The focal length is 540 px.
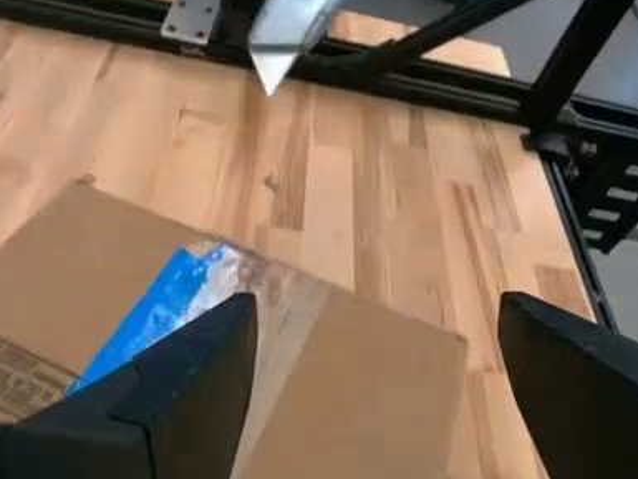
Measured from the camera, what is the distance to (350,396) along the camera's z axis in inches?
8.82

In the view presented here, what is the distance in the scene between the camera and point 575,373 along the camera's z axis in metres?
0.078

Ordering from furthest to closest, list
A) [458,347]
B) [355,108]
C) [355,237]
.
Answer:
[355,108] > [355,237] > [458,347]

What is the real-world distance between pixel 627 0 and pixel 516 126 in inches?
7.00

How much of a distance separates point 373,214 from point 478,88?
0.901ft

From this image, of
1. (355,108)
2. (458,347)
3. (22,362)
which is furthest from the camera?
(355,108)

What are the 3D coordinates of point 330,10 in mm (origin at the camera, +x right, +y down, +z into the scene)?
(5, -100, 231)

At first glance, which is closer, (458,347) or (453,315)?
(458,347)

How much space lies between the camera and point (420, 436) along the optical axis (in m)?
0.219

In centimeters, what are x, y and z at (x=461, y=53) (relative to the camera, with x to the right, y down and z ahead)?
(19.8, -25.8, 73.1)

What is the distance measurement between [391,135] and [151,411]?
553mm

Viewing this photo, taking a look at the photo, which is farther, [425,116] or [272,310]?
[425,116]

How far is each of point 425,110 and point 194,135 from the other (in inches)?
10.82

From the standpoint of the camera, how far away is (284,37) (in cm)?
22.7

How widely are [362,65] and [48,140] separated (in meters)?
0.333

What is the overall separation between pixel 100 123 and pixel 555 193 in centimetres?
47.9

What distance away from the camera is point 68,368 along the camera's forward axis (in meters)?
0.208

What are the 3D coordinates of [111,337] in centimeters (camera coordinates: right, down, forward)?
(-8.3, 3.9, 21.9)

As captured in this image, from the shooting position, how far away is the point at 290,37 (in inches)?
8.92

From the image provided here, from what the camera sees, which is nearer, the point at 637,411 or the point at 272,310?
the point at 637,411

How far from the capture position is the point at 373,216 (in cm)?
50.4

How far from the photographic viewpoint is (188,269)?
24.6cm

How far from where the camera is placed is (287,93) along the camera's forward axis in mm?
595
